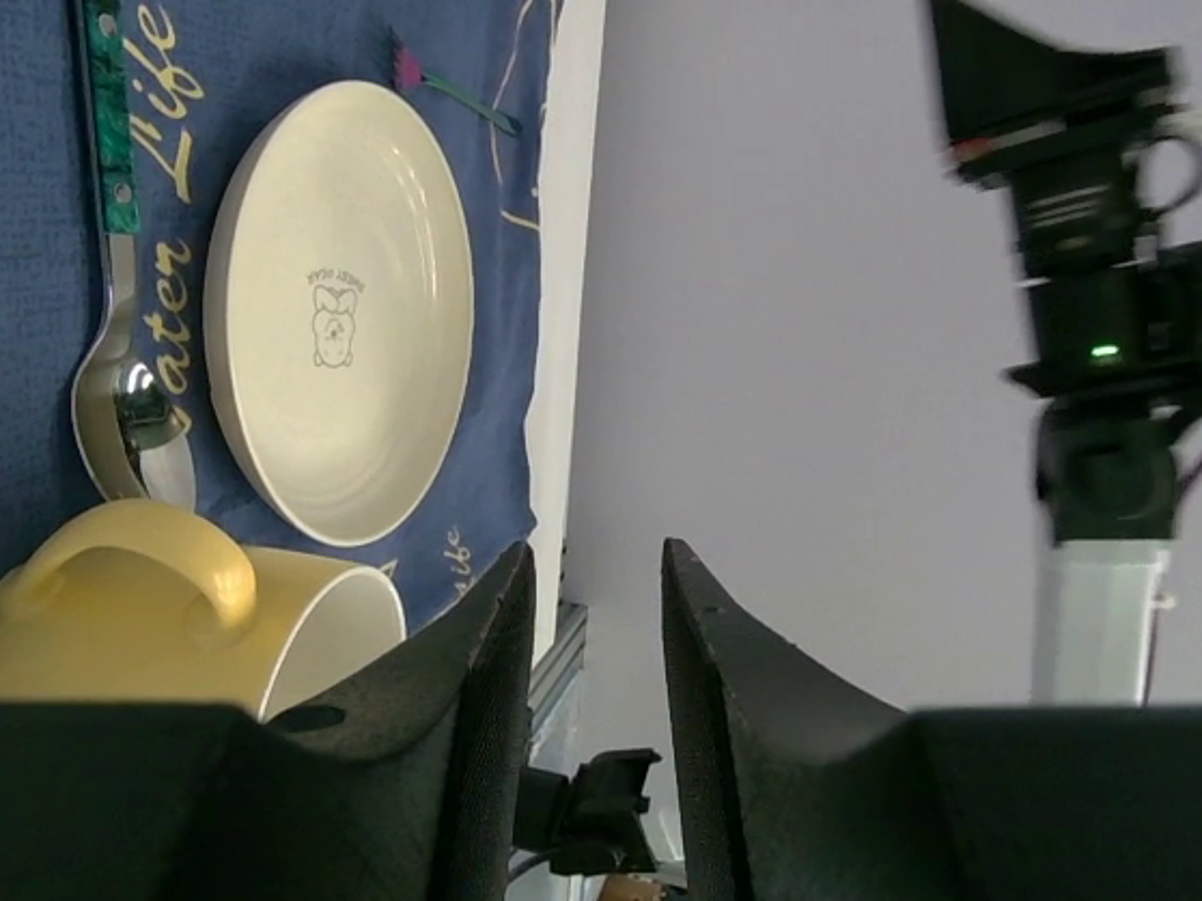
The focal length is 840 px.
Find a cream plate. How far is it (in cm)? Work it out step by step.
Location: (341, 255)
Edge pixels: (339, 82), (339, 544)
Size in pixels = 544 - 82 = 462 px
Real size: about 18.8 cm
Depth = focal length * real size / size in pixels = 840 * 18.8 / 462 = 34.2 cm
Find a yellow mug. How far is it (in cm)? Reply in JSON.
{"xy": [138, 604], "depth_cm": 21.7}
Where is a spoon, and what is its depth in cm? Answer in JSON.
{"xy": [130, 427], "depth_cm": 25.8}
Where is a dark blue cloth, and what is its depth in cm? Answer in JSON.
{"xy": [240, 22], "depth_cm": 29.7}
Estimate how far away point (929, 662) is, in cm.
89.3
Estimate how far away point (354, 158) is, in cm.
36.5
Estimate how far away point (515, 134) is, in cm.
55.4
